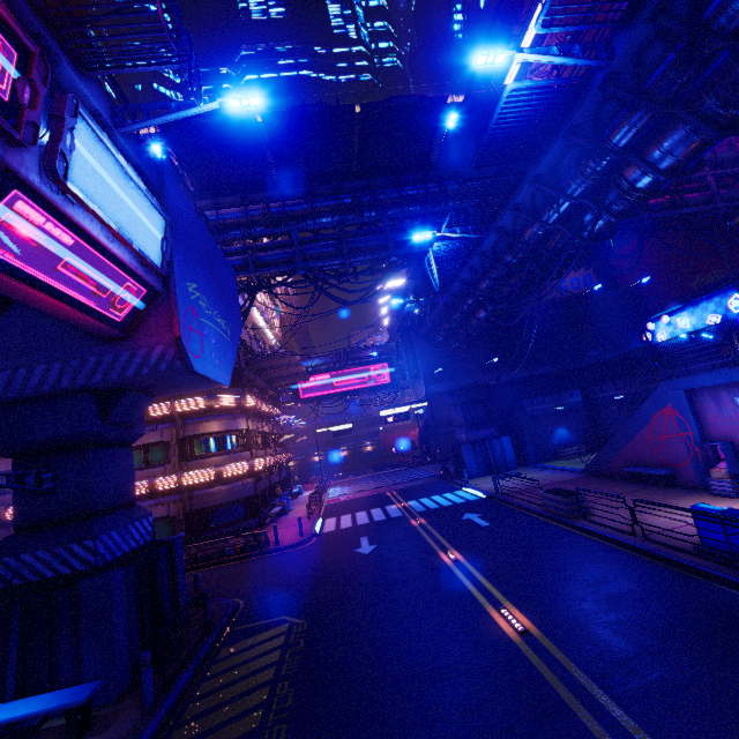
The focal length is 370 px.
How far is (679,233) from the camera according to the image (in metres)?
28.4

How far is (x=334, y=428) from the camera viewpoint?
4844 centimetres

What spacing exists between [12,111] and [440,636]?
40.7 ft

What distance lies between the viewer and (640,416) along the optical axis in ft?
59.1

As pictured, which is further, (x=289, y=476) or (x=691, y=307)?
(x=289, y=476)

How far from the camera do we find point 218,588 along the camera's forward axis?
15.4 meters

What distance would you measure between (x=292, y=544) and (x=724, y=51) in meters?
23.3

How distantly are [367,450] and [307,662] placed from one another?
63.5 m

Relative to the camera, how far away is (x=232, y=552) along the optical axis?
64.7 ft

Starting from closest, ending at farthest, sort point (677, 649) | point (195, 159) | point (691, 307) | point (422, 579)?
point (677, 649)
point (422, 579)
point (195, 159)
point (691, 307)

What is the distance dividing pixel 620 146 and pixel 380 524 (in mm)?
19453

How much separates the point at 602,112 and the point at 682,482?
50.8 ft

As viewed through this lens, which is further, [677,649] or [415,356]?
[415,356]

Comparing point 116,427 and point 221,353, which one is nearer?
point 116,427

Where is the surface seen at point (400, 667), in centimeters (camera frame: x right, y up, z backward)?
(65, -638, -790)

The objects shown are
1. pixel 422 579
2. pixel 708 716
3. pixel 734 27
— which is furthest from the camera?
pixel 422 579

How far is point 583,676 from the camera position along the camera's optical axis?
6.66 metres

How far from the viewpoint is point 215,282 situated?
544 inches

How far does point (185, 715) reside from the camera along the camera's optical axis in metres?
7.71

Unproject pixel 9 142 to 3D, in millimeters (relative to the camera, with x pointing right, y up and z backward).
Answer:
(-4955, 3125, -5090)

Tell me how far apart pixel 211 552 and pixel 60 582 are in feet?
38.1

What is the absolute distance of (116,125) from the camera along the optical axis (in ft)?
26.9

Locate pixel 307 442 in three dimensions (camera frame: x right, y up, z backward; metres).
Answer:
(-11.83, -14.04, -70.75)
